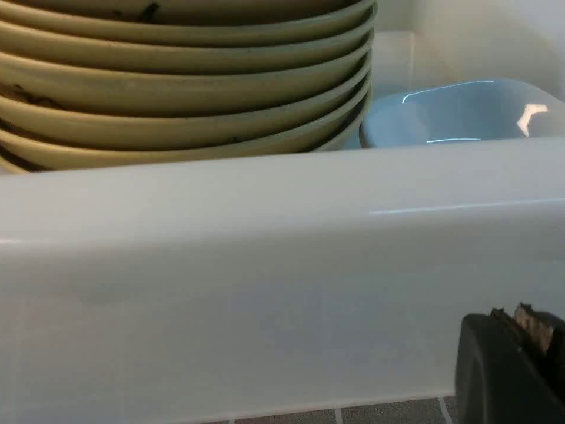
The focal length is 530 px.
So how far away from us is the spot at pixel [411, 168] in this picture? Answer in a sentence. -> The range from the camera to the spot at pixel [411, 168] is 11.3 centimetres.
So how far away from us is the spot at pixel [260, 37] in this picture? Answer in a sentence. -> The range from the camera to the spot at pixel [260, 37] is 19.3 centimetres.
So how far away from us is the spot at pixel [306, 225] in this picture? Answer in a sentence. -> The range from the camera to the spot at pixel [306, 225] is 10.5 centimetres.
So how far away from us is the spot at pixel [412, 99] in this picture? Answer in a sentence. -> The range from the camera to the spot at pixel [412, 99] is 30.1 centimetres.
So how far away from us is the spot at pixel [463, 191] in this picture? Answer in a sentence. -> The range from the camera to the spot at pixel [463, 191] is 10.8 centimetres.
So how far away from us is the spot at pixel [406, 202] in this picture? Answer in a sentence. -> The range from the camera to the spot at pixel [406, 202] is 10.7 centimetres.
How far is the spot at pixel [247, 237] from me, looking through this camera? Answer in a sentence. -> Measured from the camera, the spot at pixel [247, 237] is 10.5 centimetres away.
